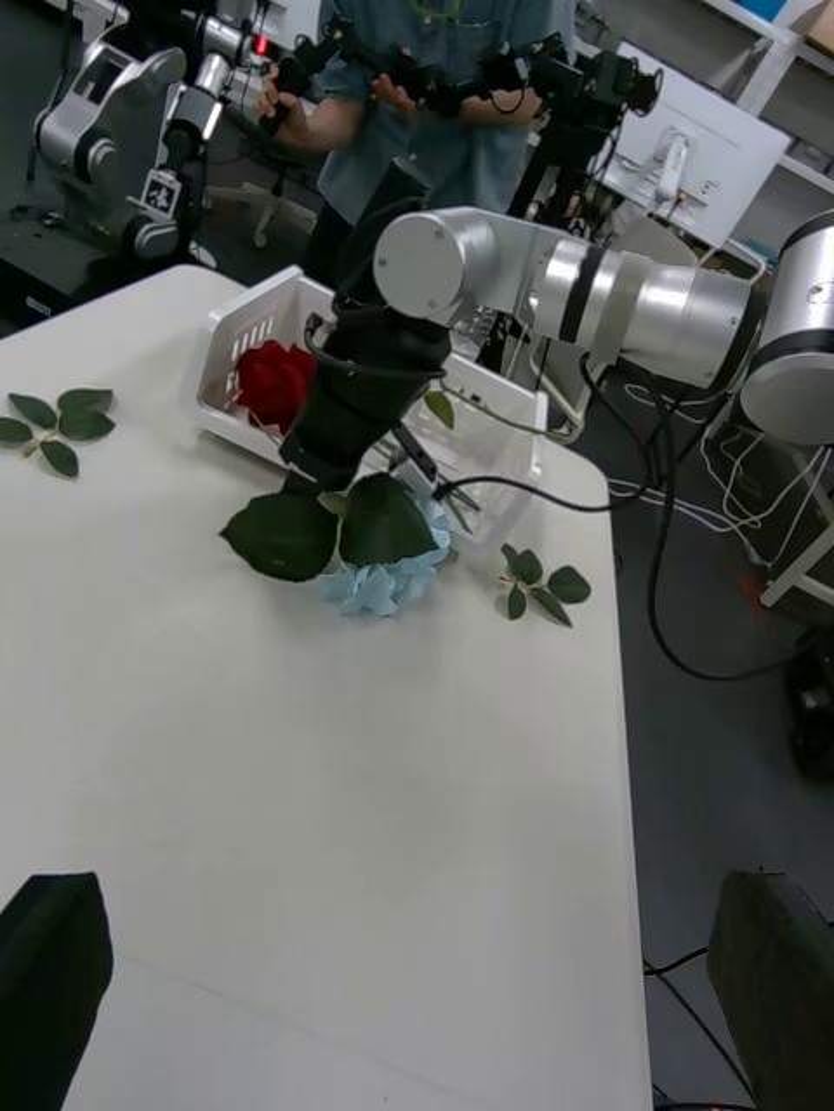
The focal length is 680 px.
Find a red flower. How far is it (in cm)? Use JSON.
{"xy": [275, 382], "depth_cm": 70.0}
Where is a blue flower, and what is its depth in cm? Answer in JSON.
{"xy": [386, 577], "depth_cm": 60.1}
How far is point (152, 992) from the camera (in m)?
0.344
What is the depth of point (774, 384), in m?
0.402
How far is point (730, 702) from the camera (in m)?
2.087
